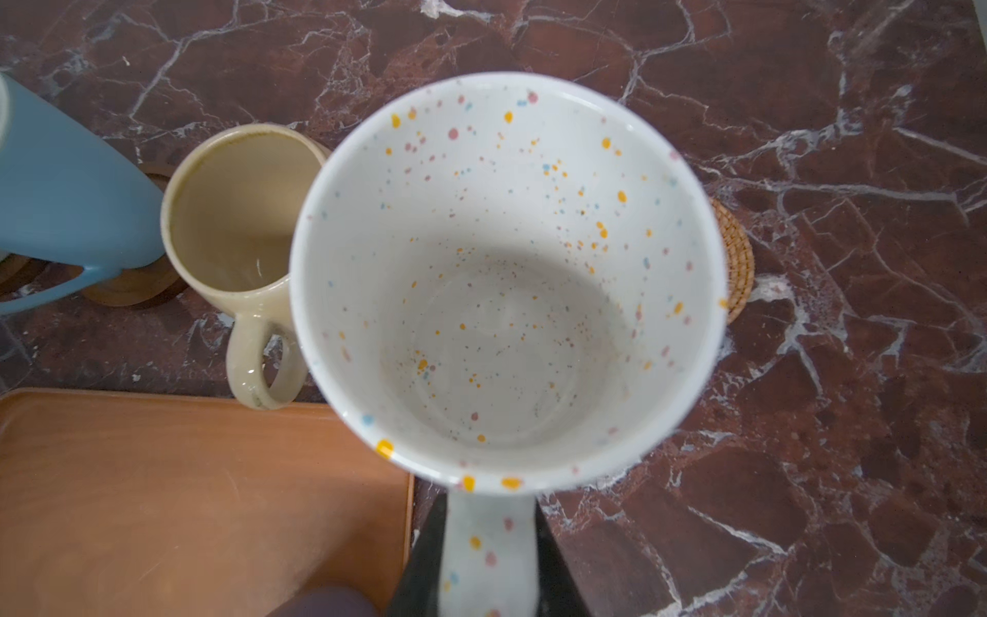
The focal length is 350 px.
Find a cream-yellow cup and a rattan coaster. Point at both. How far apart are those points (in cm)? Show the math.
Cream-yellow cup: pixel (238, 187), depth ≈ 19.4 cm
Rattan coaster: pixel (735, 236), depth ≈ 24.2 cm
Difference across the image ≈ 31.3 cm
Depth difference = 24.2 − 19.4 = 4.8 cm
Distance = √(difference across the image² + depth difference²) = √(31.3² + 4.8²) = 31.7 cm
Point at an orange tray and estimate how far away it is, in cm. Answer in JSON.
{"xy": [176, 504], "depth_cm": 22.9}
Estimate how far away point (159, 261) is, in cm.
26.1
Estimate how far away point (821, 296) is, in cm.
23.5
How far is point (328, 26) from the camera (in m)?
0.307
